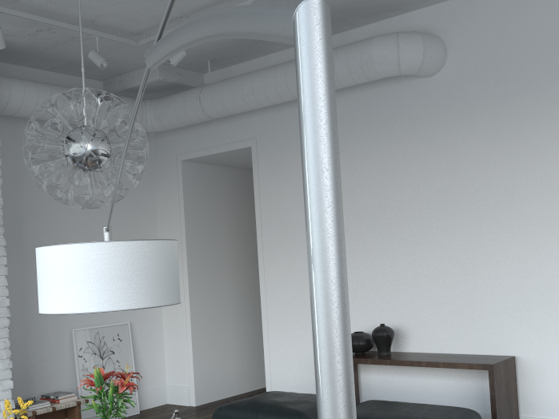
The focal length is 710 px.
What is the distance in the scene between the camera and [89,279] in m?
2.03

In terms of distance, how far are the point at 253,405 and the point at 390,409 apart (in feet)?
3.10

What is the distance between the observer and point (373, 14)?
18.1 feet

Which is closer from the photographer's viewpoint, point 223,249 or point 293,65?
point 293,65

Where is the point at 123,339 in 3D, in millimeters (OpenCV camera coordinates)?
(-1497, 1250, 6816)

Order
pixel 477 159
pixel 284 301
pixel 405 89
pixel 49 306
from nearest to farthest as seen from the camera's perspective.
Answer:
1. pixel 49 306
2. pixel 477 159
3. pixel 405 89
4. pixel 284 301

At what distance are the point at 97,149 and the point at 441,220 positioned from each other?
118 inches

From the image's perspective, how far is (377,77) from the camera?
5307mm

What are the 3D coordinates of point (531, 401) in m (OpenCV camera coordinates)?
(1.74, 1.32, 4.80)

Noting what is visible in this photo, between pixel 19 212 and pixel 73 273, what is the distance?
4451mm

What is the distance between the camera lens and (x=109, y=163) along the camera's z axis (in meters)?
3.09

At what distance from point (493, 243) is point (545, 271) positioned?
1.38 ft

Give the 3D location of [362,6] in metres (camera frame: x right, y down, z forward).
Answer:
(0.62, -1.50, 5.32)

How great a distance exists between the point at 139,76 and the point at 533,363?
4227 mm

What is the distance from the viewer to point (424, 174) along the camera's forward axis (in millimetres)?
5374

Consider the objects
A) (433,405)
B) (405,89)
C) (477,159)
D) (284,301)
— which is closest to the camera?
(433,405)

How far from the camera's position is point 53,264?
2.07m

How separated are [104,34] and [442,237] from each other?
296cm

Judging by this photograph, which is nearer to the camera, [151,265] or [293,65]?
[151,265]

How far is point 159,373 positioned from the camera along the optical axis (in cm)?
715

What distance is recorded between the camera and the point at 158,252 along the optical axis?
83.9 inches

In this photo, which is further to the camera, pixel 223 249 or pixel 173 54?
pixel 223 249

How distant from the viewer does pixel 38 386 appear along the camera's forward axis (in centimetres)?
614
